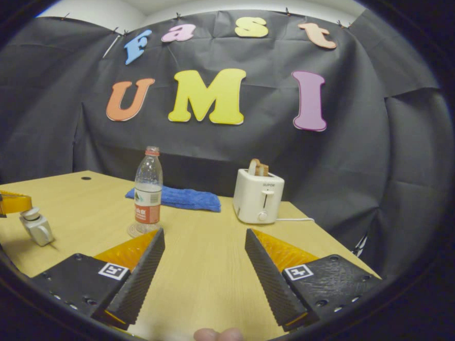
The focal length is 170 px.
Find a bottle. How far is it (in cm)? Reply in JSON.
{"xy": [147, 191], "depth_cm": 32.6}
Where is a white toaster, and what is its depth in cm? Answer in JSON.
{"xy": [258, 197], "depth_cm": 47.6}
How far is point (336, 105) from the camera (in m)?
0.55
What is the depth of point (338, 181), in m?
0.59
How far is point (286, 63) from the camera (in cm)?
59.5
